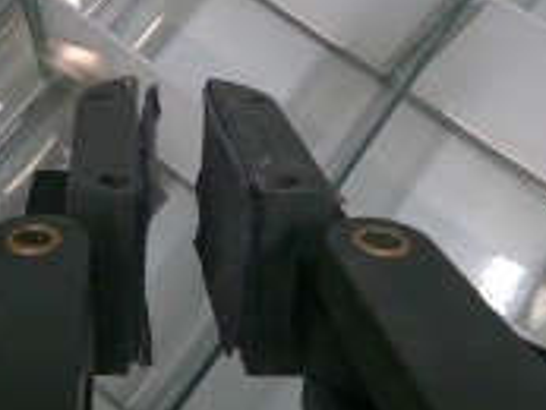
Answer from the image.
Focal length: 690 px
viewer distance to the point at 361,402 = 77 millimeters
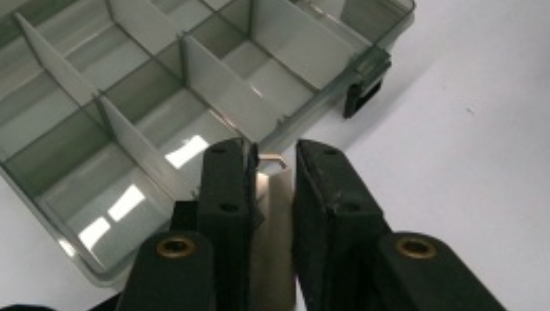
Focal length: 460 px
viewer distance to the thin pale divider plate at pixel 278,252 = 93 millimeters
